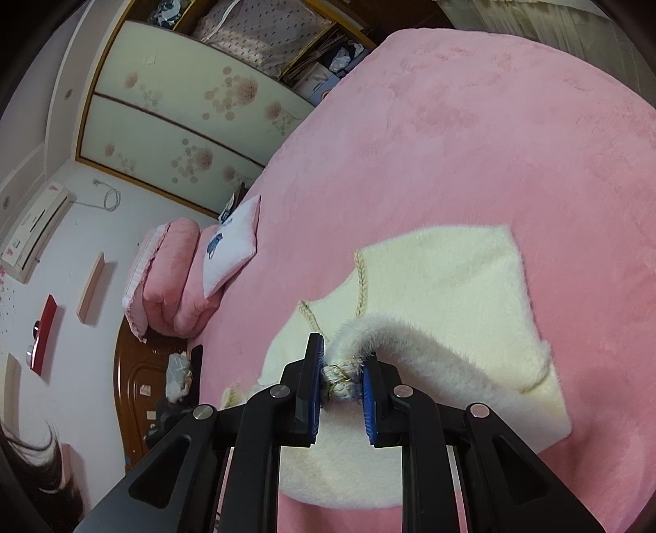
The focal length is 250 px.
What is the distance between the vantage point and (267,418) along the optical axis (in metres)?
0.065

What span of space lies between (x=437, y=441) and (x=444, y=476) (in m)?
0.012

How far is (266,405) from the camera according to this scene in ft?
0.233

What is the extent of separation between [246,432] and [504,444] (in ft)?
0.253

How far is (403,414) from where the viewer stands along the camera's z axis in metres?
0.073

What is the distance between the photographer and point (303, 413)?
72 millimetres

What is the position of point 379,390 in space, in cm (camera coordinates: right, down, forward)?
(1.8, 4.1, 8.1)

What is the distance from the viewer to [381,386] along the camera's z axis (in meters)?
0.084

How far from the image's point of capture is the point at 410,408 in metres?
0.070

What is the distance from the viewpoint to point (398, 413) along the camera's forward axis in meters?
0.074

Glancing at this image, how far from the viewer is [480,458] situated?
0.046m

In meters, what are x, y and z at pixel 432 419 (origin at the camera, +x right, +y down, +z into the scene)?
(0.032, 0.045, 0.063)

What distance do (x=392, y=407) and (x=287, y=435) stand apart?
3.6 cm
